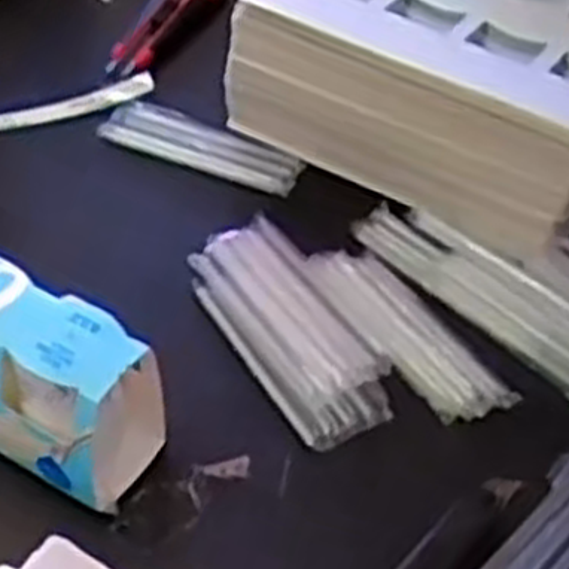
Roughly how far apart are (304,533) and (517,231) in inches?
10.18

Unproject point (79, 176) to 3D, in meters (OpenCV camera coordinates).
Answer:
(-0.151, -0.079, 0.872)

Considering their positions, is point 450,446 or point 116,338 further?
point 450,446

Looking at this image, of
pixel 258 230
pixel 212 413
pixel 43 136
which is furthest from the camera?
pixel 43 136

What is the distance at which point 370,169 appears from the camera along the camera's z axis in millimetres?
831

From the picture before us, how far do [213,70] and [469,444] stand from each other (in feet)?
1.215

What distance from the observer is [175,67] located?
0.911 metres

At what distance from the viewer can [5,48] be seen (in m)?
0.982

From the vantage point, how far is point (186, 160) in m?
0.862

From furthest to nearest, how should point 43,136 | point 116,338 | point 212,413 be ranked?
point 43,136 > point 212,413 > point 116,338

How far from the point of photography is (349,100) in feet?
2.668

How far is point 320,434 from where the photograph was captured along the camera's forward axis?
696mm

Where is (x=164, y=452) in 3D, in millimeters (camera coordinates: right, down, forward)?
(-70, 98, 680)

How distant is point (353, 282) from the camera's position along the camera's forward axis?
767 mm

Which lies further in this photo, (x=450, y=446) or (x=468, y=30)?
(x=468, y=30)

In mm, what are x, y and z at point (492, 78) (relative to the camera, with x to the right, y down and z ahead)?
(146, -144, 838)

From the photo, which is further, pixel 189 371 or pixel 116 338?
pixel 189 371

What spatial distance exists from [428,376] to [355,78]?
0.700 feet

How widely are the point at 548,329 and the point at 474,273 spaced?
0.064 metres

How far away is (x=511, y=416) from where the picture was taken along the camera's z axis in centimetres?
71.3

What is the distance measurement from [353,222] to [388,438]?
0.177 m

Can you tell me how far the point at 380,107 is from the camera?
0.798 meters

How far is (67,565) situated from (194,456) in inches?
6.83
